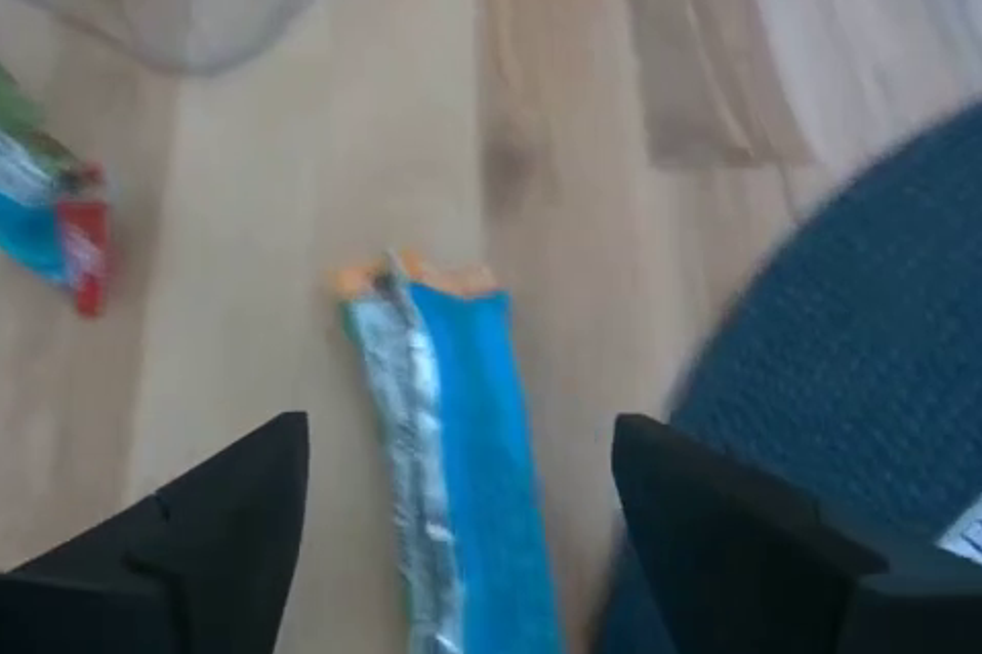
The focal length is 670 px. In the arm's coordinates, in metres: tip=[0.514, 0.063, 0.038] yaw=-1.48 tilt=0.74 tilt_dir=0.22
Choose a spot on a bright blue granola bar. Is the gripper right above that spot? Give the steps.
Bright blue granola bar: pixel (456, 462)
Going straight down, the gripper lands at: (470, 467)
Offset right in the picture ≈ -0.003 m
Offset up in the picture ≈ 0.001 m
Picture right, in the arm's axes = (cos(yaw), sin(yaw)) = (cos(-1.48), sin(-1.48)) = (0.091, -0.996)
Picture up, in the arm's axes = (-sin(yaw), cos(yaw)) = (0.996, 0.091)
Move = offset right × picture right + offset up × picture up = -0.003 × (0.091, -0.996) + 0.001 × (0.996, 0.091) = (0.001, 0.003) m
New position = tip + move = (0.514, 0.063) + (0.001, 0.003) = (0.515, 0.066) m
Distance to move = √(0.001² + 0.003²) = 0.003 m
Lined up (within 0.02 m)? 0.003 < 0.02, so yes
